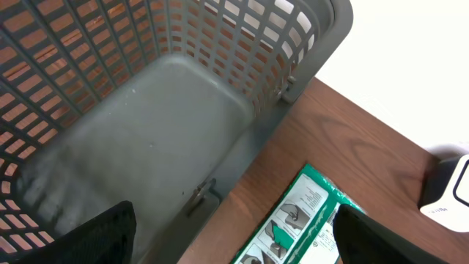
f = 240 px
Input: Give the up/down error between the gripper's forward axis and the green packet at <292, 239>, measured in the wrist camera view.
Output: 260 mm down
Input: Give the along-axis distance from the fingertip plane to the grey basket at <202, 66>.
Output: Around 433 mm
Input: How far do I shift left or right to line up with the green packet at <292, 239>?
Output: 92 mm right
Input: How far should I advance the hand so its fingertips are level with the green packet at <292, 239>?
Output: Around 205 mm
Input: Which way, and how far, should the hand shift sideways to be centered on the grey basket at <202, 66>?
Output: 71 mm left
